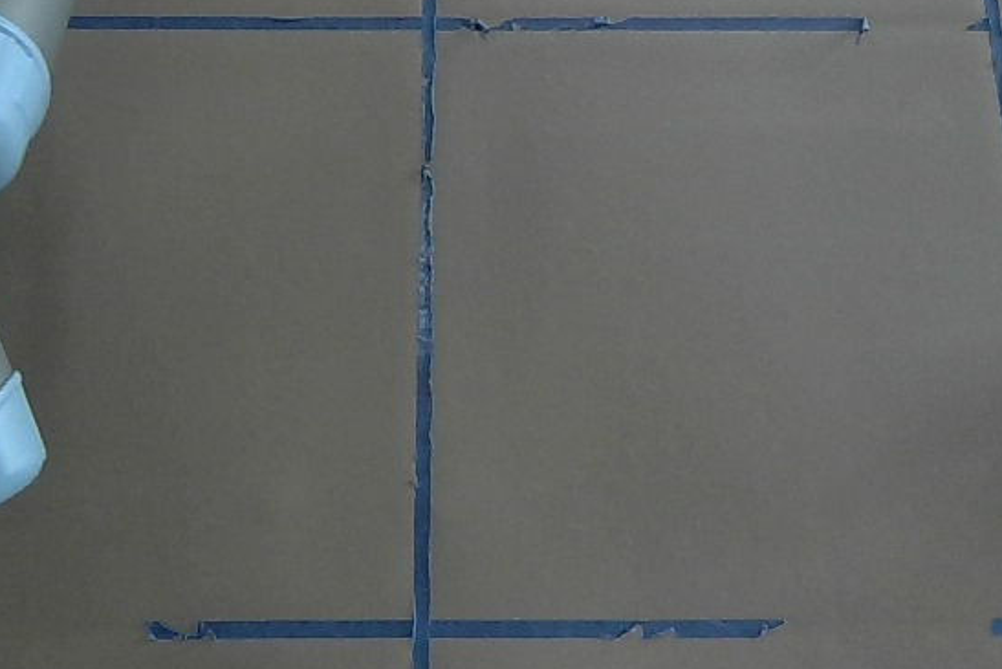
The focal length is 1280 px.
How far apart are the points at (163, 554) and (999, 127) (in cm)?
61.2
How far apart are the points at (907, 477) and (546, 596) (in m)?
0.235
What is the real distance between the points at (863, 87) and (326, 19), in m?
0.376
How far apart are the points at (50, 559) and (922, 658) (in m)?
0.520
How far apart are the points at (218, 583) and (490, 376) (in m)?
0.205
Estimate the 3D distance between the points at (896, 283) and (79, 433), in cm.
52.9
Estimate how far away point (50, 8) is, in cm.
52.8
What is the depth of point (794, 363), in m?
0.817
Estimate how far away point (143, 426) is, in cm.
79.7
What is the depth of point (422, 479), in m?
0.787
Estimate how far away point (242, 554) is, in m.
0.770
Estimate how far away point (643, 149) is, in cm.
86.5
